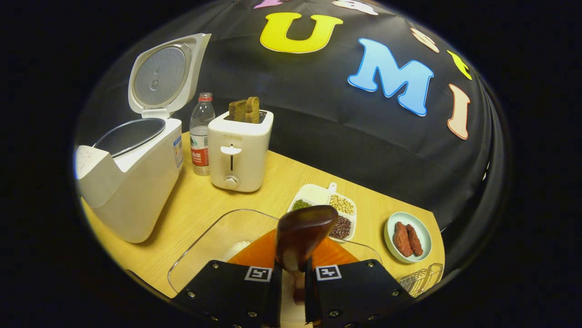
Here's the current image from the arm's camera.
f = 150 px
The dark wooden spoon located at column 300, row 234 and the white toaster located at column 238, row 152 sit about 19.8 centimetres from each other.
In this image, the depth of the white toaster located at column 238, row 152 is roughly 23.0 centimetres.
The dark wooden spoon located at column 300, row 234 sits 6.7 centimetres from the camera.
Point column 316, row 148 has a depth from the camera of 53.9 centimetres.
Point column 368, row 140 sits 47.1 centimetres from the camera.
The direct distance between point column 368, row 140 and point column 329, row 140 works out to 14.8 centimetres.
